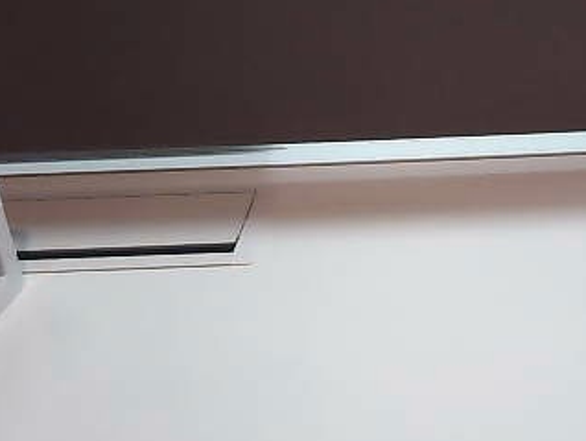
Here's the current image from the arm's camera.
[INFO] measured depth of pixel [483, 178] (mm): 593
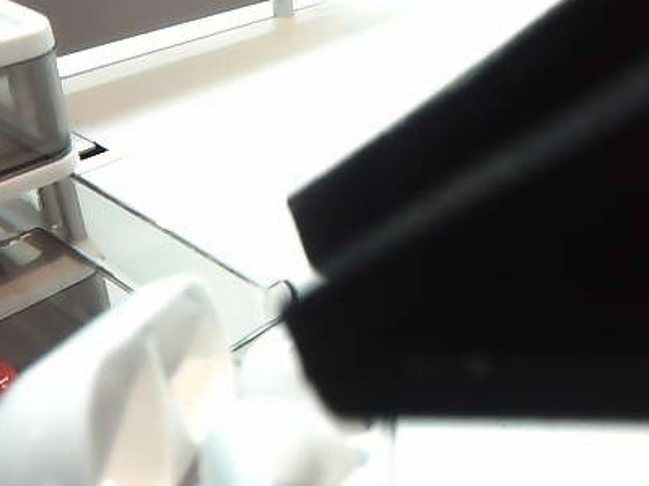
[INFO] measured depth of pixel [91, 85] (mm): 652
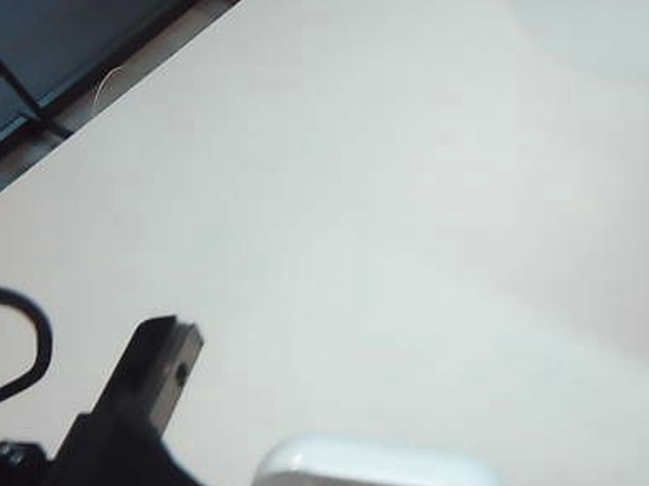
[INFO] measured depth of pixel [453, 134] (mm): 504
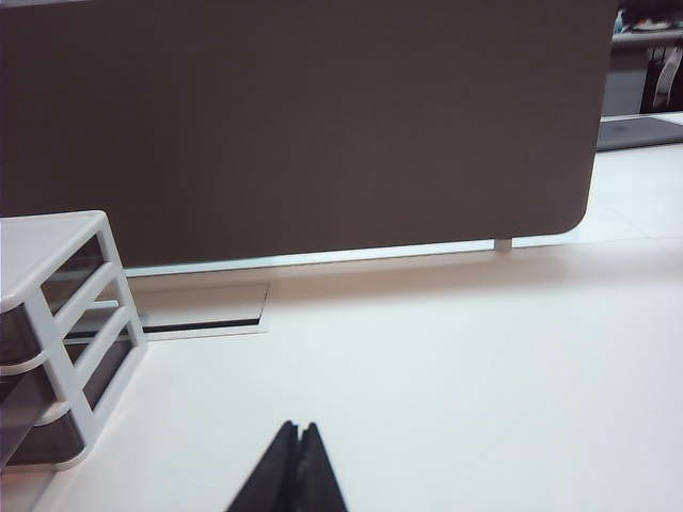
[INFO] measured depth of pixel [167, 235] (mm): 624
